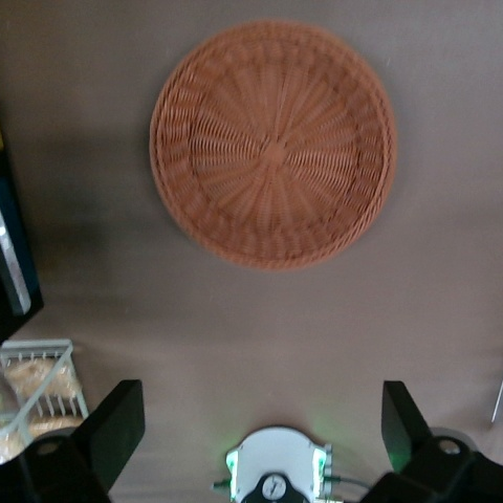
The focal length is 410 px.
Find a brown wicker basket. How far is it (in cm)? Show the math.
Pixel: (274, 135)
Opposite edges: (272, 21), (272, 268)
Span in pixels = 268 - 21 = 247 px
Physical span: about 28.5 cm
Distance = focal length * physical span / span in pixels = 410 * 28.5 / 247 = 47.3 cm
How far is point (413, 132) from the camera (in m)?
0.522
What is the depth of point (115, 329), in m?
0.635
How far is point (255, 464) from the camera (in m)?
0.685
